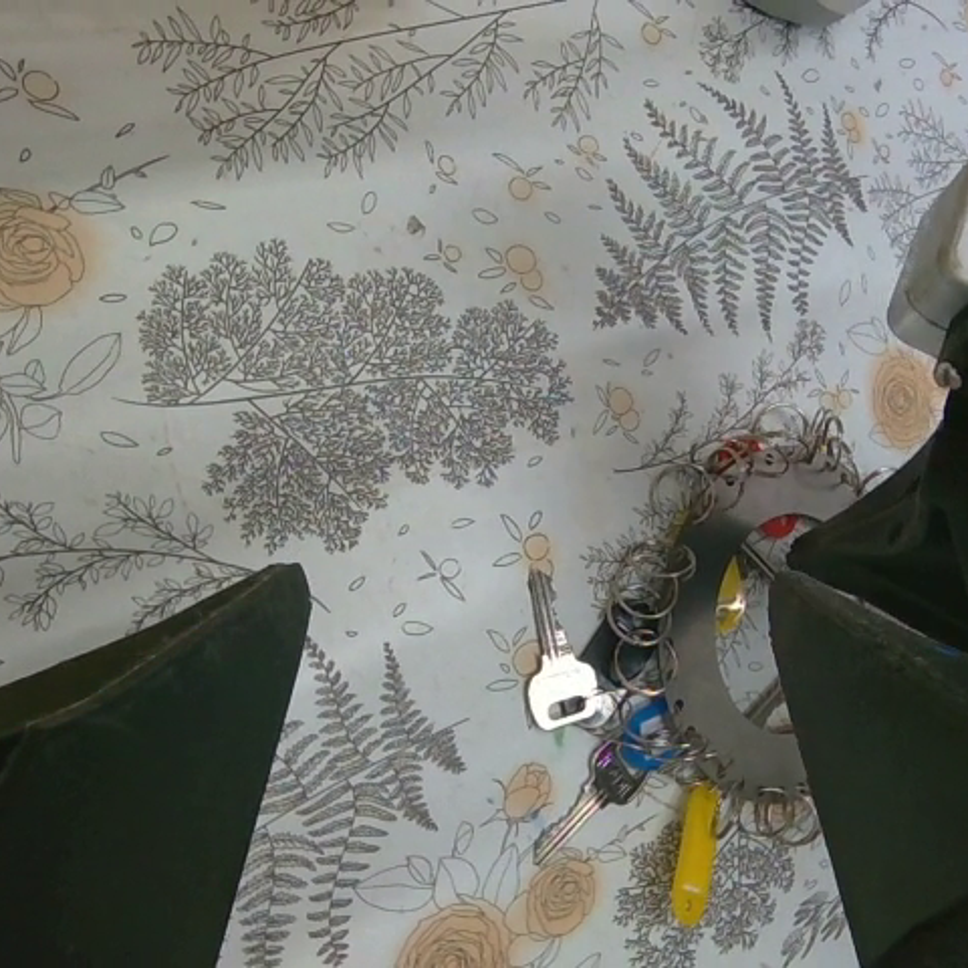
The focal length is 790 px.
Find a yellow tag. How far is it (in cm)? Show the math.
Pixel: (692, 858)
Opposite edges: (686, 926), (705, 782)
Size in pixels = √((705 − 686)² + (926 − 782)²) = 145 px
Real size ≈ 4.9 cm
Depth = focal length × real size / size in pixels = 790 × 4.9 / 145 = 26.7 cm
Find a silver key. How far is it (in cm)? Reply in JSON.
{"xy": [555, 670], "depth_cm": 26.5}
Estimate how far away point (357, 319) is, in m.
0.237
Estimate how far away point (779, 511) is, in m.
0.317
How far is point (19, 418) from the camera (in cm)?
19.6
